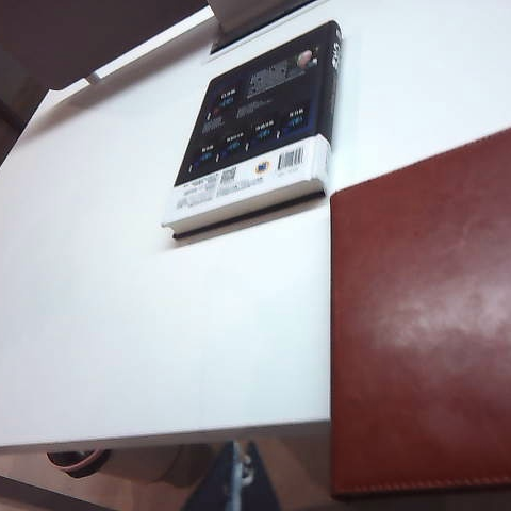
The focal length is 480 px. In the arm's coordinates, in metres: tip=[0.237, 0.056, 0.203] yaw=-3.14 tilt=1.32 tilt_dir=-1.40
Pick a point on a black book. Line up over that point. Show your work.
Black book: pixel (260, 134)
Spot straight below the gripper: below the picture
Gap right in the picture ~ -0.119 m
Gap up in the picture ~ 0.369 m
Picture right, in the arm's axes = (cos(yaw), sin(yaw)) = (cos(-3.14), sin(-3.14)) = (-1.000, -0.002)
Picture up, in the arm's axes = (-sin(yaw), cos(yaw)) = (0.002, -1.000)
Move = gap right * picture right + gap up * picture up = -0.119 * (-1.000, -0.002) + 0.369 * (0.002, -1.000) = (0.120, -0.369) m
Goal = tip + move = (0.237, 0.056) + (0.120, -0.369) = (0.357, -0.313) m
Distance to move = sqrt(0.120**2 + (-0.369)**2) = 0.388 m
Lined up before the move (within 0.02 m)? 0.388 >= 0.02, so no
